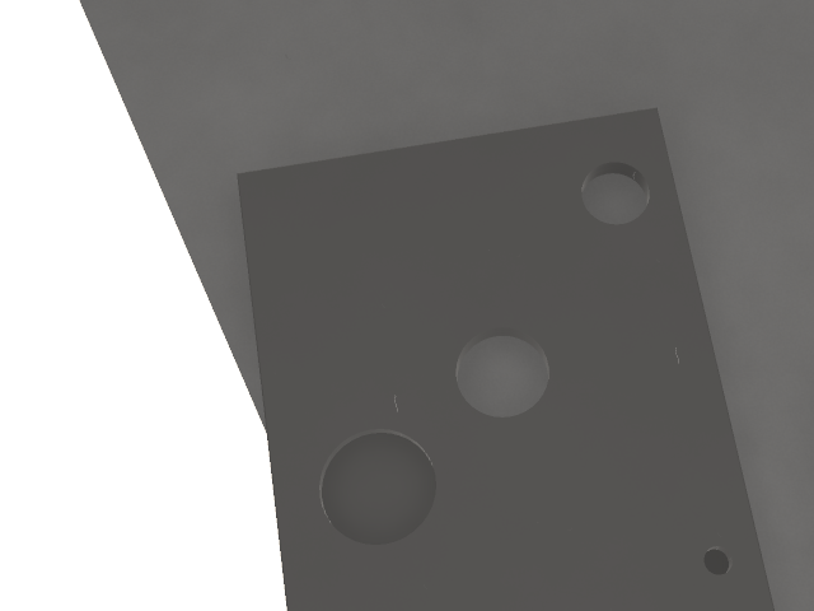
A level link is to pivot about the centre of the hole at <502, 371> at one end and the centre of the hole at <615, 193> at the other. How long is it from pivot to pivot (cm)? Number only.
7.3
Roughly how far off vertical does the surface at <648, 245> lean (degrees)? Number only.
90
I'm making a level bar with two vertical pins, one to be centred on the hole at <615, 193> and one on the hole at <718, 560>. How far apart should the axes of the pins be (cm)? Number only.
12.6
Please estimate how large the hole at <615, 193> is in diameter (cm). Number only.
2.3
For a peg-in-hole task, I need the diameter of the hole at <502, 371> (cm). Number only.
3.0
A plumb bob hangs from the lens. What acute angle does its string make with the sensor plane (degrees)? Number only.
71
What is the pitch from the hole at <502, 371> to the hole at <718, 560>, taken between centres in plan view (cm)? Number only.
9.0
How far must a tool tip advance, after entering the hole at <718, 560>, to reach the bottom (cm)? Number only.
0.7
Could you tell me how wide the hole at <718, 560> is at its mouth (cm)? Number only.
0.9
